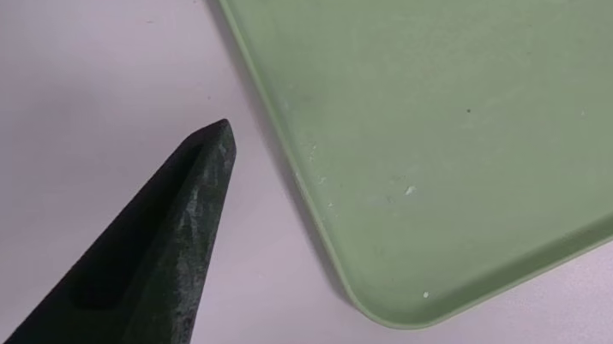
Estimate depth: the green tray seen at <533, 19>. (in cm)
Roughly 25.7 centimetres.

Check whether the spot at <325, 150> lies at a greater depth than the spot at <202, 211>. (yes/no)
Yes.

What's the as-the-crow-flies distance from the spot at <37, 160> to the green tray seen at <533, 19> in cm?
Roughly 23.9 centimetres.

Depth estimate for the spot at <296, 286>, please. (in cm)
Roughly 27.1 centimetres.

